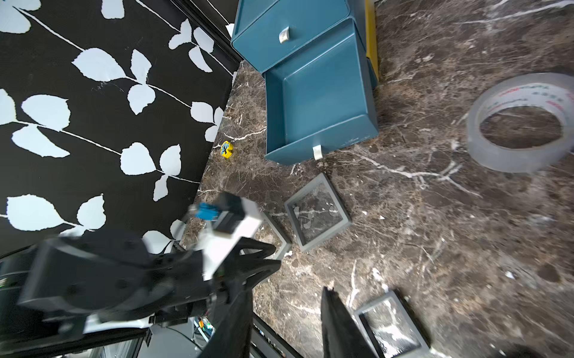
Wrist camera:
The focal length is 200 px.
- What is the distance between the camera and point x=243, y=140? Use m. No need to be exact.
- About 0.65 meters
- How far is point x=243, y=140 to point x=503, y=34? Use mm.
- About 579 millimeters
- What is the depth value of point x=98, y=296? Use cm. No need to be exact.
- About 15 centimeters
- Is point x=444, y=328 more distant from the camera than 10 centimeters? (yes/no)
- Yes
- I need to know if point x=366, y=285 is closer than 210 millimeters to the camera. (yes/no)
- No
